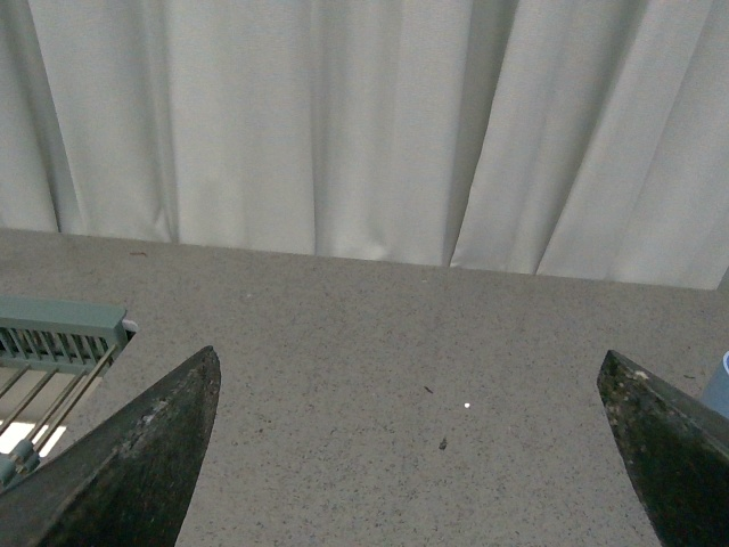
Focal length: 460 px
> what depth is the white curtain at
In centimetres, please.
56.5cm
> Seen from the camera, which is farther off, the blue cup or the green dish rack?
The green dish rack
